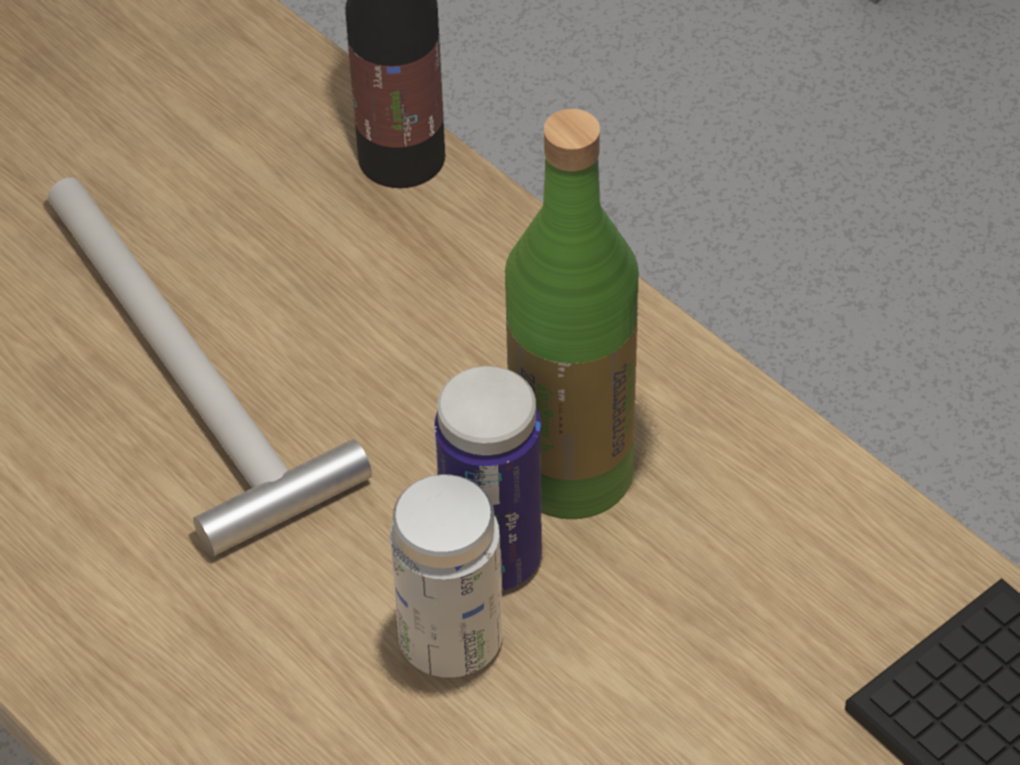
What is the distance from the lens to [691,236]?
2.755 meters

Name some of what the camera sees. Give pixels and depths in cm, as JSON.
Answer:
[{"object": "hammer", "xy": [208, 392], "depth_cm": 169.3}]

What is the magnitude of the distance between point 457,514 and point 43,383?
1.179 ft

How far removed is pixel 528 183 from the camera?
280.5cm

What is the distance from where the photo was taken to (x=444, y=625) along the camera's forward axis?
1.538m

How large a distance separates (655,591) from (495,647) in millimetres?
108

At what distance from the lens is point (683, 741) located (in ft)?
5.107

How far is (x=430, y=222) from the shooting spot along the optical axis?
1.814 m

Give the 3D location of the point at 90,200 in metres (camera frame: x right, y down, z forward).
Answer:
(-0.279, -0.121, 1.801)

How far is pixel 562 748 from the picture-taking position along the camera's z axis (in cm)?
155.5

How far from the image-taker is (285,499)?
5.388 feet

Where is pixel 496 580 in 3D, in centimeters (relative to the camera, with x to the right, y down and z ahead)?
(-0.8, 11.2, 153.7)

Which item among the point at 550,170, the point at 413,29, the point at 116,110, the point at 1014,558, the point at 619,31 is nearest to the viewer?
the point at 550,170

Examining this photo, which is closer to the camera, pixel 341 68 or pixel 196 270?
pixel 196 270

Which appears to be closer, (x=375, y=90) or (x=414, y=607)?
(x=414, y=607)

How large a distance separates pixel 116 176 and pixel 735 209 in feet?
3.469

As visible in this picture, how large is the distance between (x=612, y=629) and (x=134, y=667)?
0.925ft

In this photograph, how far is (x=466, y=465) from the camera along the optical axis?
1.525 m
